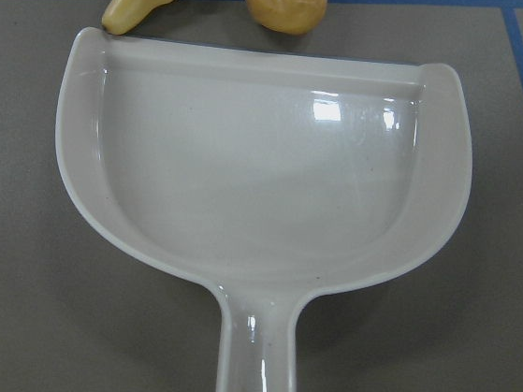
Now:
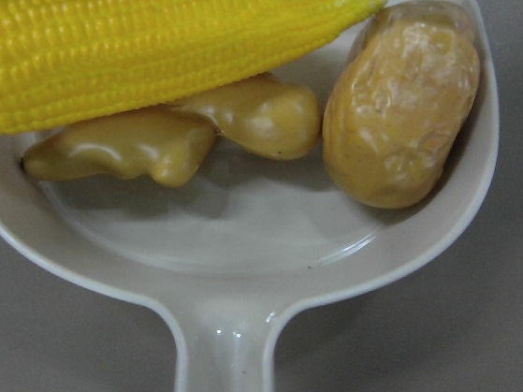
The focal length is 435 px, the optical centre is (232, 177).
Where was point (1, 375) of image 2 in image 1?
out of view
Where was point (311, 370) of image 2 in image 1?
out of view
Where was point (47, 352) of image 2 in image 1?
out of view
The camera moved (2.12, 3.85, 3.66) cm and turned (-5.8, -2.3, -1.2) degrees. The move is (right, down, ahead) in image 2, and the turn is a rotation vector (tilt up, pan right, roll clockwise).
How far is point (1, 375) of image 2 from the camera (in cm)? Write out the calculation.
Same point in image 1: out of view, so can't triangulate
Depth: about 19.5 cm
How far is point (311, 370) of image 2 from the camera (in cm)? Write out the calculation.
Same point in image 1: out of view, so can't triangulate
Depth: about 19.8 cm
